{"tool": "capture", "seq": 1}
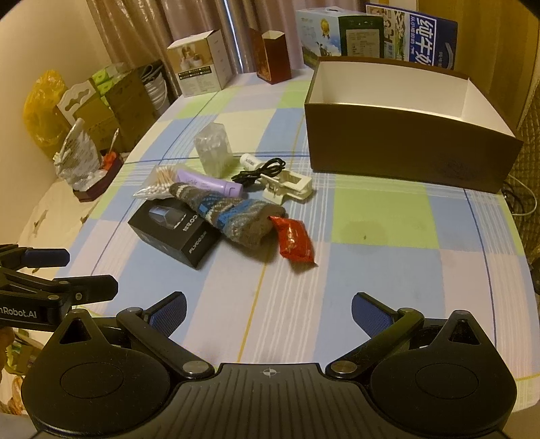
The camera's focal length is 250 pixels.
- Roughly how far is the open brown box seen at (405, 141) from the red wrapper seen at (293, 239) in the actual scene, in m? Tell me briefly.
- Looks like 0.207 m.
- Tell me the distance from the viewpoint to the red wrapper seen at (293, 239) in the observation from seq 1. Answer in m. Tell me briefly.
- Somewhere near 0.282 m.
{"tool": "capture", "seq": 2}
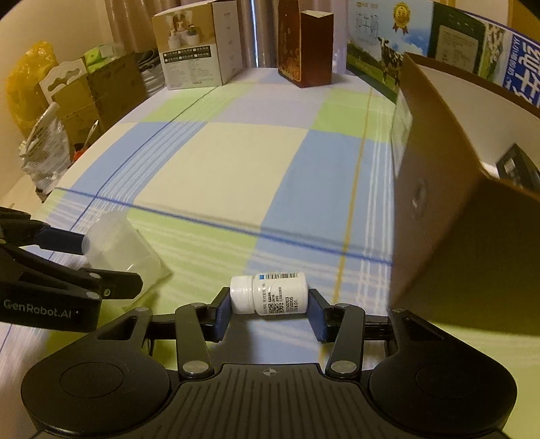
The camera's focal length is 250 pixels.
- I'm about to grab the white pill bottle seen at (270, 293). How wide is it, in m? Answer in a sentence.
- That'd be about 0.024 m.
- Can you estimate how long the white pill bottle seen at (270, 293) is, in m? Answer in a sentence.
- My estimate is 0.042 m.
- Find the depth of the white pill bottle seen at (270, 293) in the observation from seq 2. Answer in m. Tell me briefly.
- Depth: 0.131 m.
